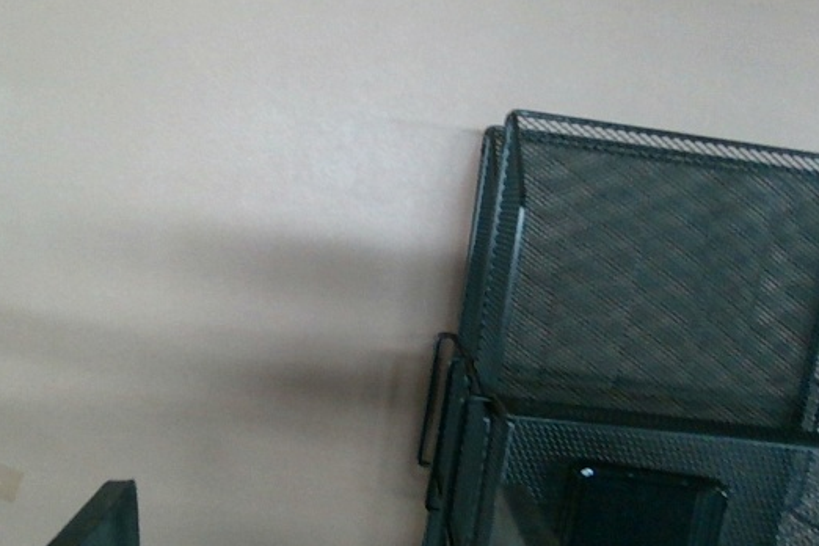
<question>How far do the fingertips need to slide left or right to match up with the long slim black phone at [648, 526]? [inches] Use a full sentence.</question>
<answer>Measured sideways from the fingers, the position of the long slim black phone at [648, 526] is 5.5 inches right.</answer>
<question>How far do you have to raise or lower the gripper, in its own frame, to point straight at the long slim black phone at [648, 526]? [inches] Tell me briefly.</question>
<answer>Go 2.5 inches down.</answer>
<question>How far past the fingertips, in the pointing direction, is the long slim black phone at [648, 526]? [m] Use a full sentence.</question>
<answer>The forward offset of the long slim black phone at [648, 526] from the gripper's fingertips along the gripper's axis is 0.098 metres.</answer>
